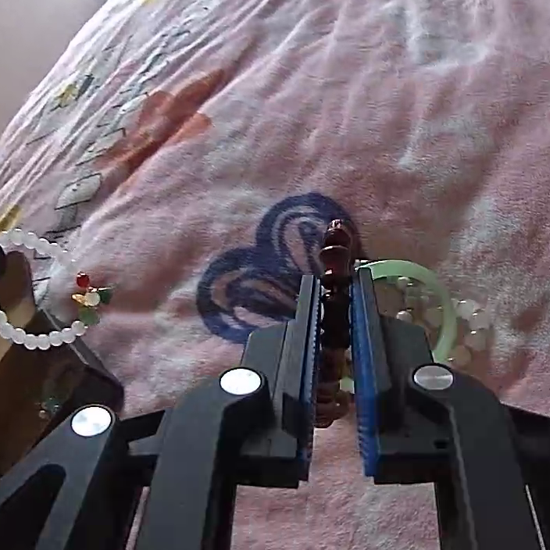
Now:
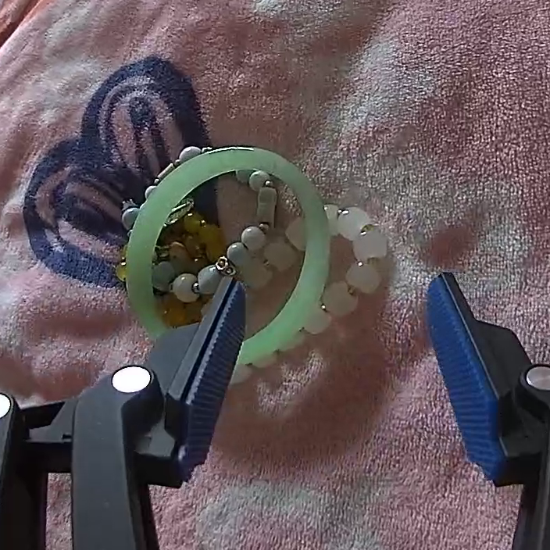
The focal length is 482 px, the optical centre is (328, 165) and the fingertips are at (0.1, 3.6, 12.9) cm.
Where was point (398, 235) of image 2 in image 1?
[497, 314]
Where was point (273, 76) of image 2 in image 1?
[412, 215]
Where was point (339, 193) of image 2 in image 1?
[458, 290]
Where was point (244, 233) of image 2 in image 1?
[397, 316]
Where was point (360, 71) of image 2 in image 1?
[472, 214]
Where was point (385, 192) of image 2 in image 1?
[489, 289]
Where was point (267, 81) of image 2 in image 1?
[408, 218]
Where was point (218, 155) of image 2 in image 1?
[377, 265]
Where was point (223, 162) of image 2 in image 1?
[379, 271]
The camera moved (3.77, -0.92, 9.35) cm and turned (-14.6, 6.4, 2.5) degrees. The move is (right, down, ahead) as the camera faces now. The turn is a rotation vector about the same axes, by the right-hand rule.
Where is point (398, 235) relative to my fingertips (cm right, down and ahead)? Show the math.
Same point in image 1: (497, 314)
Lens distortion: too large to triangulate
Depth ≈ 13.8 cm
Right of the camera = (x - centre x) · depth / focal length = (398 - 328) · 13.8 / 482 = 2.0 cm
Down from the camera = (y - centre y) · depth / focal length = (235 - 165) · 13.8 / 482 = 2.0 cm
Offset = (right, down, depth) - fingertips = (2.0, 2.0, 13.8) - (0.1, 3.6, 12.9) = (1.9, -1.6, 0.9) cm
Between the fingers? maybe
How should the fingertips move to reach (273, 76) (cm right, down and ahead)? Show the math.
Same point in image 1: (412, 215)
Lens distortion: small
Corrected for the turn = (412, 215) rotated by (14.6, -6.4, -2.5) degrees = (357, 89)
Parallax in x = 357 - 273 = 84 px
Pixels from centre = 357 - 328 = 29 px
Depth = (focal length · move right - pixels from centre · move ahead) / parallax = (482 · 3.77 - 29 · 9.35) / 84 = (1817.14 - 271.15) / 84 = 1545.99 / 84 = 18.4 cm
Right of the camera = (x - centre x) · depth / focal length = (273 - 328) · 18.4 / 482 = -2.1 cm
Down from the camera = (y - centre y) · depth / focal length = (76 - 165) · 18.4 / 482 = -3.4 cm
Offset = (right, down, depth) - fingertips = (-2.1, -3.4, 18.4) - (0.1, 3.6, 12.9) = (-2.2, -7.0, 5.5) cm
Between the fingers? no
